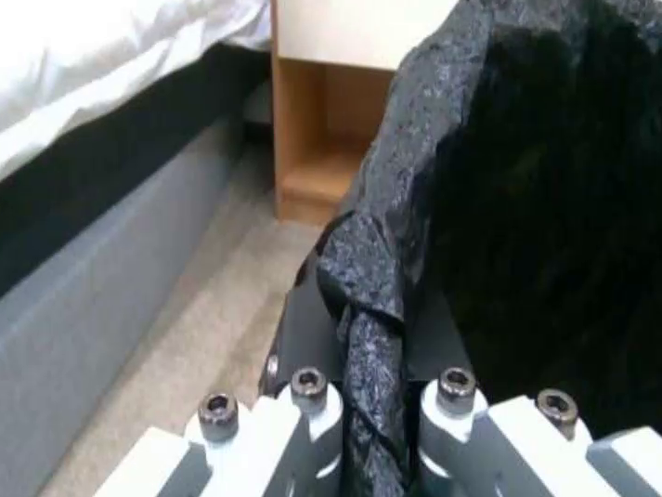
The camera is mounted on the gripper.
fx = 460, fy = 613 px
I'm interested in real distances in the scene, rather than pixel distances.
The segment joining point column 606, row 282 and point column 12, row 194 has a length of 0.550 metres.
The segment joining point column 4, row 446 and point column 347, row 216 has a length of 0.559 metres.
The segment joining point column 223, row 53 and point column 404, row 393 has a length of 0.871 metres.
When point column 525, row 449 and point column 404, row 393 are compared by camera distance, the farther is point column 404, row 393.
